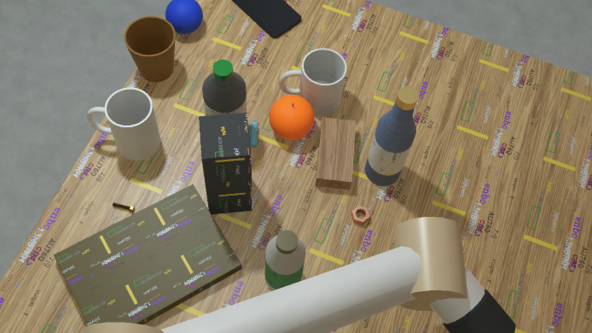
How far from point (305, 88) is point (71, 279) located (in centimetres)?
47.3

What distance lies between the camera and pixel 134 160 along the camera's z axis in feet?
3.859

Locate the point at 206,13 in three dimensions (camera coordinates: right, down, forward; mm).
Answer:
(-168, -286, 1327)

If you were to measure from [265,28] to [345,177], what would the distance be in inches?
13.46

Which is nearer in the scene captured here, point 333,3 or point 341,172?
point 341,172

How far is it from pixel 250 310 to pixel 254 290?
0.904 ft

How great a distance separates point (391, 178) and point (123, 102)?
0.449 m

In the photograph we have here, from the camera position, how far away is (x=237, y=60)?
1281 millimetres

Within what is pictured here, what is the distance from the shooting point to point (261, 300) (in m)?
0.826

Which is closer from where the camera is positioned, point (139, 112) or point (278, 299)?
point (278, 299)

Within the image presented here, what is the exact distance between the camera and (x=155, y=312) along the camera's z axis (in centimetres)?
104.3

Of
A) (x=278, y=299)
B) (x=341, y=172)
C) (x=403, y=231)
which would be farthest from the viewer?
(x=341, y=172)

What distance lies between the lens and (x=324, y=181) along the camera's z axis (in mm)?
1154

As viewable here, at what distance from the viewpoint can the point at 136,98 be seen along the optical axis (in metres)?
1.138

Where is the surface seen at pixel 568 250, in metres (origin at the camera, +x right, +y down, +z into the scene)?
(0.441, 0.136, 1.142)

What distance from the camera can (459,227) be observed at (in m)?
0.934

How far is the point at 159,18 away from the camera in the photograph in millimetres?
1199
